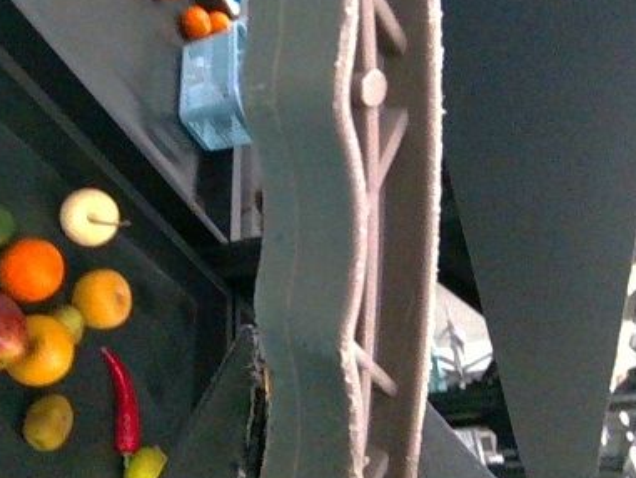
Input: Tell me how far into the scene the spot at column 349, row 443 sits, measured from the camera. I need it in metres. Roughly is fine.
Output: 0.07
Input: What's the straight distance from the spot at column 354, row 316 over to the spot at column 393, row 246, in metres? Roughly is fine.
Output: 0.01
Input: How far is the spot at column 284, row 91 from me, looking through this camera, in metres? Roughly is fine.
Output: 0.06
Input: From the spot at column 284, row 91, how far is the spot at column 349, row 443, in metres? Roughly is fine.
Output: 0.03
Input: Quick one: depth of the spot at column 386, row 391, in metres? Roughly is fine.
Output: 0.07
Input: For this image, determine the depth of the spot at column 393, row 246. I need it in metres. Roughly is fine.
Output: 0.07
